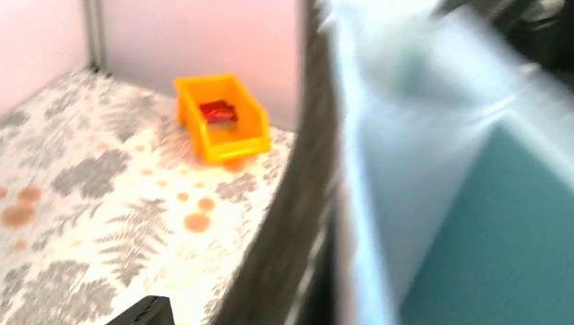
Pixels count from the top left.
Query: How far back from the lens is point x=28, y=275?
A: 23.6 cm
B: 98.1 cm
C: 11.6 cm
D: 48.1 cm
Result: D: 48.1 cm
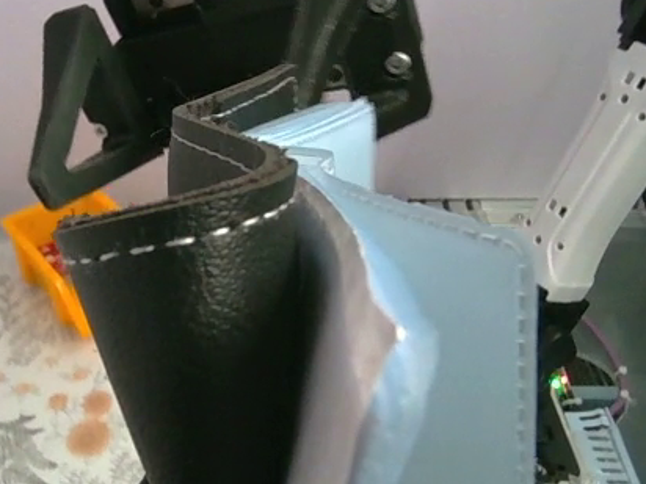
Query: How far back from the lens is point x=151, y=461?
A: 4.5 cm
B: 3.1 cm
C: 6.5 cm
Result: C: 6.5 cm
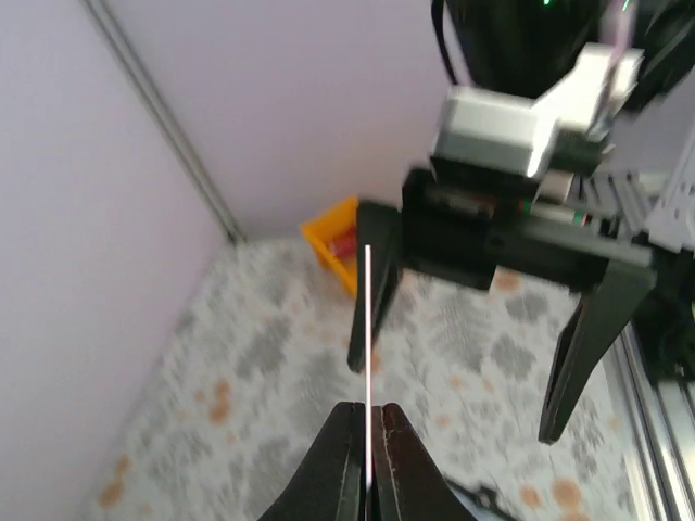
Query: How far back from the lens is point x=164, y=452?
A: 34.2 cm
B: 69.8 cm
Result: B: 69.8 cm
